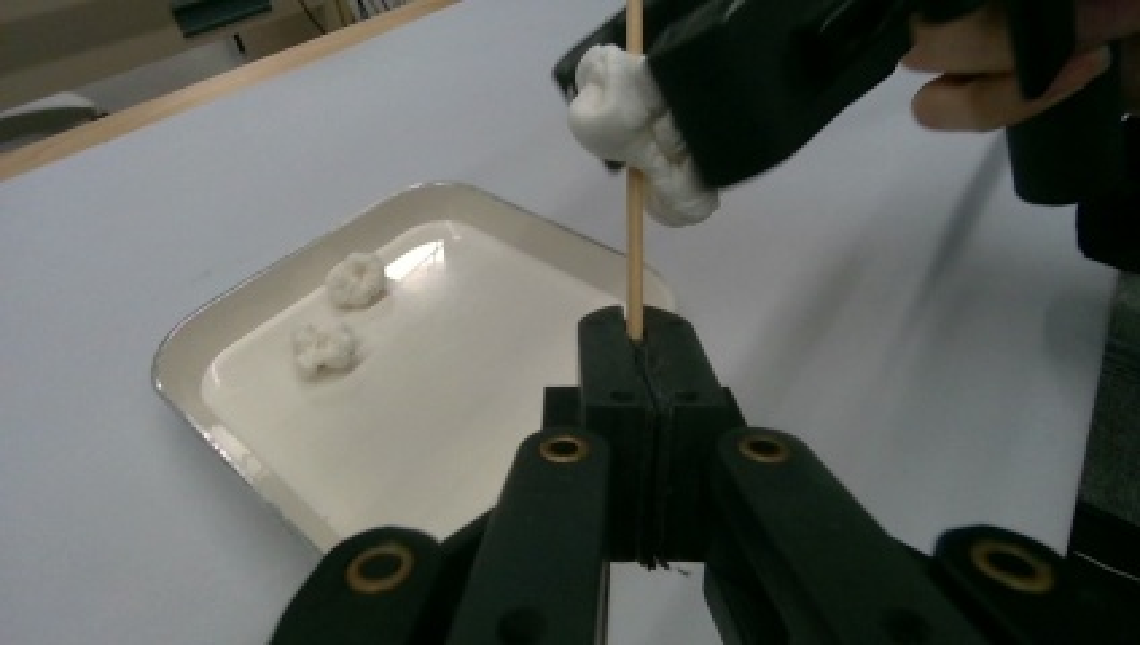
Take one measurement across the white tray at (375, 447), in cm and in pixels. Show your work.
Real size ≈ 15.0 cm
Opposite edges: (258, 492), (534, 216)
Size in the image = sqrt((534 - 258)^2 + (492 - 216)^2) = 390 px
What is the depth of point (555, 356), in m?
0.223
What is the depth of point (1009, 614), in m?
0.051
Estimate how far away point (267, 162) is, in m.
0.337
